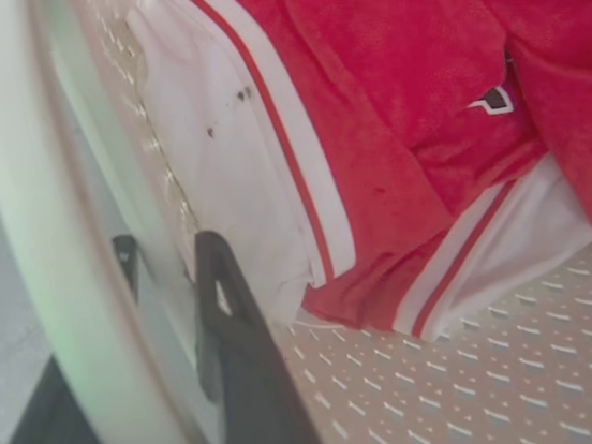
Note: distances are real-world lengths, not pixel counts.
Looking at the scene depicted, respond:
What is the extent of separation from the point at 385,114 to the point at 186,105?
0.264ft

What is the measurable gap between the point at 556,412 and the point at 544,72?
0.124 metres

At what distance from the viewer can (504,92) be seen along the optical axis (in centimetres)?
23.4

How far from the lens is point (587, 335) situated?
21.6 centimetres

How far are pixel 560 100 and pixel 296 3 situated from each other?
10.9 cm

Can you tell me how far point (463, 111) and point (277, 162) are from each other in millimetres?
78

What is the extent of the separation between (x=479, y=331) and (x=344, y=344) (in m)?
0.053

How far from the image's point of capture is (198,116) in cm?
21.5

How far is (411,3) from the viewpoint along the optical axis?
0.699 feet

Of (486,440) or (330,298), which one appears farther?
(330,298)

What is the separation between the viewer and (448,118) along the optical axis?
8.98 inches

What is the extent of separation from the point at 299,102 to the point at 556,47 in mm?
97

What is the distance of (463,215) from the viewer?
241mm

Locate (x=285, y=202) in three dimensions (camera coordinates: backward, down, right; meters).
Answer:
(-0.223, -0.008, -0.005)

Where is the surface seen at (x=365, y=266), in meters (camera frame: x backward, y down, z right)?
(-0.233, 0.019, 0.028)

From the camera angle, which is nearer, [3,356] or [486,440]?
[486,440]

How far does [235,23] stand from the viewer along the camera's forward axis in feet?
0.694

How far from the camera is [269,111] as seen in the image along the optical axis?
21.9 cm

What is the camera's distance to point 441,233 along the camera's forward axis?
238mm

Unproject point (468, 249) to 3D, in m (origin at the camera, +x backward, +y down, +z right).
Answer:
(-0.241, 0.011, 0.071)
